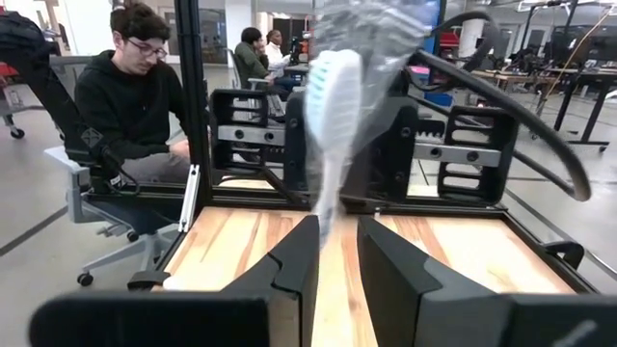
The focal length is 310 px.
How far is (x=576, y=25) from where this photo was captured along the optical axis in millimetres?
4402

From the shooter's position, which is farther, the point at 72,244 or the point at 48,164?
the point at 48,164

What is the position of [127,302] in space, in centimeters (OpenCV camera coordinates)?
(-2.0, 1.4, 3.5)

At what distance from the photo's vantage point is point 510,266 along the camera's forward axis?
1.985 ft

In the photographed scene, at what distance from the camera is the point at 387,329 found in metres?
0.076

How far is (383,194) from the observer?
178 millimetres

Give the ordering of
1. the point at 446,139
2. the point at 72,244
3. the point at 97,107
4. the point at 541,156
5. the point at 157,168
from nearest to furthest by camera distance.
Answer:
the point at 446,139
the point at 157,168
the point at 97,107
the point at 72,244
the point at 541,156

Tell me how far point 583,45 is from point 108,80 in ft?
18.336

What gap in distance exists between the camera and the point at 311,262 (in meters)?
0.075

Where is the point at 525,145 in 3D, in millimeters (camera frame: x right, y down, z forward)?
(3098, -425, 4438)

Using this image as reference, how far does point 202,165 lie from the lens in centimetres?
72.2

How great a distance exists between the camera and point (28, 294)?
62.62 inches

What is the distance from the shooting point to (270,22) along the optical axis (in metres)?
5.061

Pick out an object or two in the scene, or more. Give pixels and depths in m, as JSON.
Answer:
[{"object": "person", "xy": [135, 96], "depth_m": 1.421}]

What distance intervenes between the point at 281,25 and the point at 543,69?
4.104 meters

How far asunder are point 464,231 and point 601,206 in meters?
3.175

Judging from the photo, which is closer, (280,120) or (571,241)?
(280,120)

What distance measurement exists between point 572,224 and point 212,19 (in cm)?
534.6
